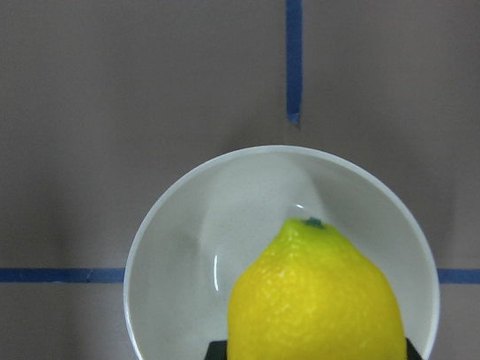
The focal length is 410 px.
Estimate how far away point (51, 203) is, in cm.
27.1
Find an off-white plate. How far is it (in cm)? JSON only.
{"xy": [214, 221], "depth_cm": 24.2}
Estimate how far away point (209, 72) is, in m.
0.254
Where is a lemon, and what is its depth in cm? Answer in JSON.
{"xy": [316, 341], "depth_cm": 11.7}
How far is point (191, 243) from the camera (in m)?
0.239
